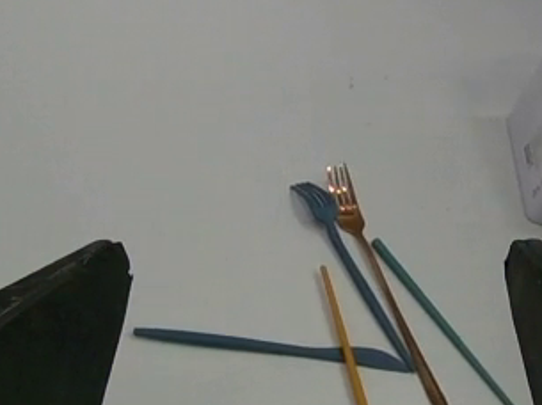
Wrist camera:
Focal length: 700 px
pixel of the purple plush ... Purple plush not visible
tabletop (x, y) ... (39, 95)
